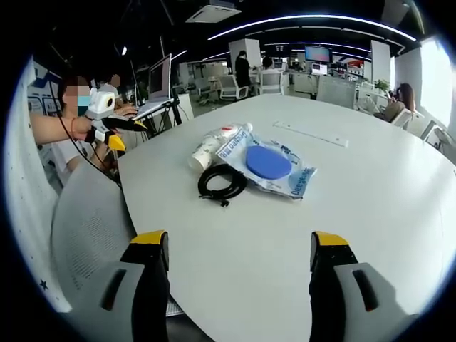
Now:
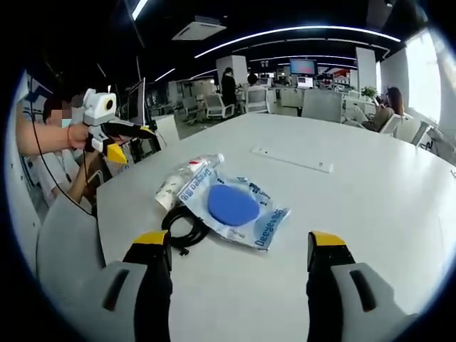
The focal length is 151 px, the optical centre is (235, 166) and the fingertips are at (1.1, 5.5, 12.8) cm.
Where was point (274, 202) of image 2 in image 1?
[303, 162]
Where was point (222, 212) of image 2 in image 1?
[260, 168]
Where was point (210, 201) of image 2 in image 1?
[248, 158]
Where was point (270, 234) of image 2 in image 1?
[303, 185]
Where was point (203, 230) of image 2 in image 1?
[241, 184]
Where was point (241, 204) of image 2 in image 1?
[275, 161]
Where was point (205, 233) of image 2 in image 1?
[243, 186]
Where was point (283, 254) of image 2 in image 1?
[313, 204]
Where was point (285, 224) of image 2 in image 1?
[312, 181]
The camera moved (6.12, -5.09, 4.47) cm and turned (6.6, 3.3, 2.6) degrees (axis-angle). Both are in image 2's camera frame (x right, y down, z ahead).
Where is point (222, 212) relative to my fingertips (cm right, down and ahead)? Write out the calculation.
Match in image 1: (260, 168)
Lens distortion: small
Corrected for the turn = (260, 168) rotated by (-6.6, -3.3, -2.6) degrees = (252, 184)
Disparity in x = 252 - 222 = 30 px
Pixels from centre = 252 - 235 = 17 px
Depth = (focal length * move right - pixels from centre * move ahead) / disparity = (151 * 6.12 - 17 * 4.47) / 30 = (924.12 - 75.99) / 30 = 848.13 / 30 = 28.3 cm
Right of the camera ~ -2.5 cm
Down from the camera ~ 9.0 cm
From the fingertips = (right, down, depth) - fingertips = (-2.5, 9.0, 28.3) - (1.1, 5.5, 12.8) = (-3.6, 3.5, 15.5) cm
Between the fingers? no
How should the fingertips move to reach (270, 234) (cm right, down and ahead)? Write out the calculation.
Match in image 1: (303, 185)
Lens distortion: too large to triangulate
Estimated depth ~ 22.9 cm
Right of the camera ~ 5.9 cm
Down from the camera ~ 11.3 cm
From the fingertips = (right, down, depth) - fingertips = (5.9, 11.3, 22.9) - (1.1, 5.5, 12.8) = (4.8, 5.8, 10.1) cm
Between the fingers? no
